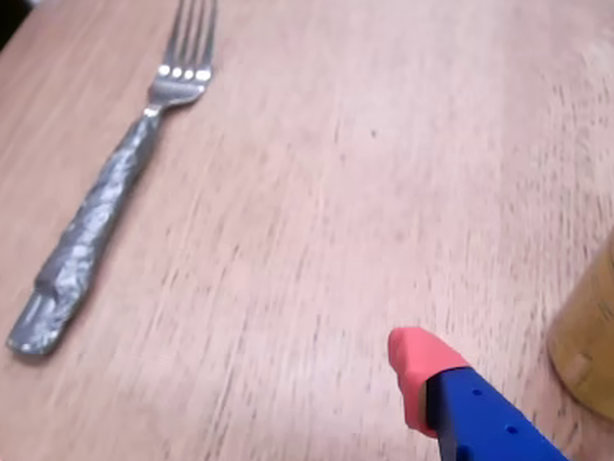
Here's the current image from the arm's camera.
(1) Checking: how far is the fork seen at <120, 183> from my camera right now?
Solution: It's about 30 centimeters away.
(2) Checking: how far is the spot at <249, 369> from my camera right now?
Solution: It's about 24 centimeters away.
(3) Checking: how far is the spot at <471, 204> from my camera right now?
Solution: It's about 30 centimeters away.
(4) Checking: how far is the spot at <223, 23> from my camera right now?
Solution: It's about 39 centimeters away.
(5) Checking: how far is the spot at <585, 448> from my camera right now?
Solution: It's about 22 centimeters away.
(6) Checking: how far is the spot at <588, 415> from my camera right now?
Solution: It's about 23 centimeters away.
